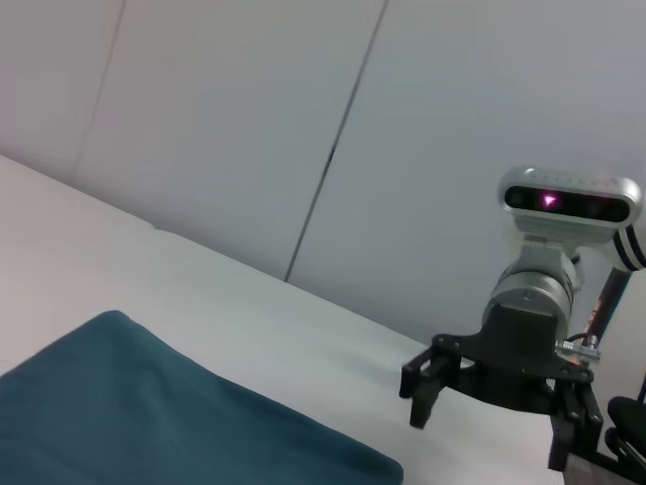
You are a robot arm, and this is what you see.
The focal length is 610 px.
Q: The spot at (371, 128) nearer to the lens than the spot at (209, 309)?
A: no
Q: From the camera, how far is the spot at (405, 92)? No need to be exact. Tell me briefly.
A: The depth at the spot at (405, 92) is 853 millimetres.
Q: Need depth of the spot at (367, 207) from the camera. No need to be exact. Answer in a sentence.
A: The distance between the lens and the spot at (367, 207) is 884 millimetres.
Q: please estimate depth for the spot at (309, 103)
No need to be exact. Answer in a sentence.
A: The estimated depth of the spot at (309, 103) from the camera is 888 millimetres.
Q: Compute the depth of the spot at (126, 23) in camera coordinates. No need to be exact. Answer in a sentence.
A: The distance from the camera to the spot at (126, 23) comes out to 944 millimetres.
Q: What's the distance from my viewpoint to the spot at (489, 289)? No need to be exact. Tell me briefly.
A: The depth of the spot at (489, 289) is 854 millimetres.
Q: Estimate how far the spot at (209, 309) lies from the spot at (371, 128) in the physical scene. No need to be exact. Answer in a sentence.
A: In the real scene, the spot at (371, 128) and the spot at (209, 309) are separated by 367 millimetres, point to point.
